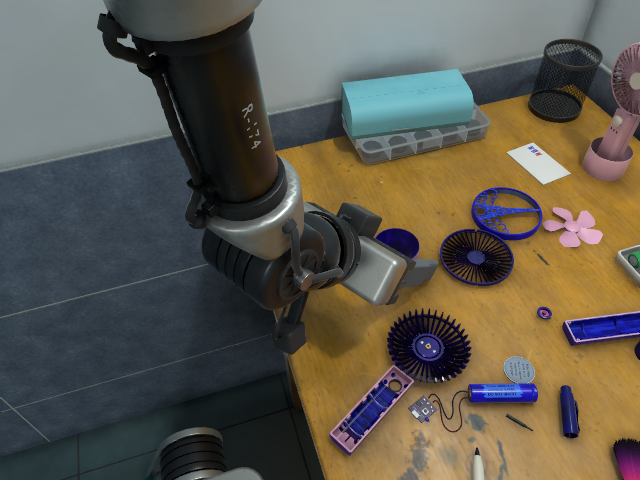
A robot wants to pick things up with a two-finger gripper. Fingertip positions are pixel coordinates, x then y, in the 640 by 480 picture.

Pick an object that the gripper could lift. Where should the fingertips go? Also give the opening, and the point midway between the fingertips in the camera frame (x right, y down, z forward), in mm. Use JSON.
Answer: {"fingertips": [[547, 409], [589, 416]], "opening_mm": 39, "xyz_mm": [245, 170, 520]}

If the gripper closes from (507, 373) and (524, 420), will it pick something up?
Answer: Yes

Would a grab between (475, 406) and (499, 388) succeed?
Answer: No

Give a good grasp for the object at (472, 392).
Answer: [[489, 379], [497, 414]]

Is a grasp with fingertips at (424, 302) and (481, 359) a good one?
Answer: No

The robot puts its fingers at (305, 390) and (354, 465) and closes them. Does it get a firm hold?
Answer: No

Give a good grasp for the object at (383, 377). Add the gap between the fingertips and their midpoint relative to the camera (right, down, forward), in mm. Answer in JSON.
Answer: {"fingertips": [[374, 339], [433, 399]], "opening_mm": 89, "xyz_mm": [88, 135, 556]}

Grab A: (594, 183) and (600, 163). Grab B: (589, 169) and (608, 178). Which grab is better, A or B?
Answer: A

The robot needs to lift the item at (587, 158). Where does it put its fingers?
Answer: [[577, 155], [611, 185]]

